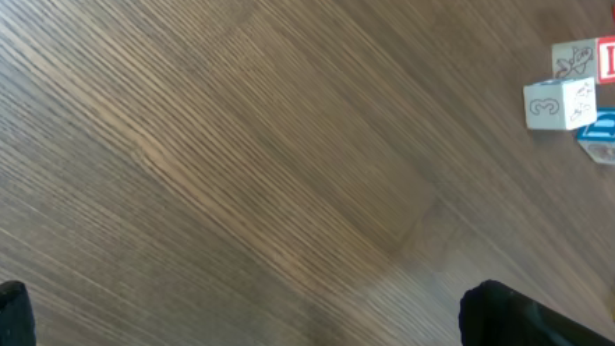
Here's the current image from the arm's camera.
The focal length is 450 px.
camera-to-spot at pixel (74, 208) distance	20.0 cm
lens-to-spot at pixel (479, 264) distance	32.6 cm
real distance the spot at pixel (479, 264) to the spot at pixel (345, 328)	10.9 cm
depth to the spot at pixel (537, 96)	31.9 cm
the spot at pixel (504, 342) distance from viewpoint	9.0 cm
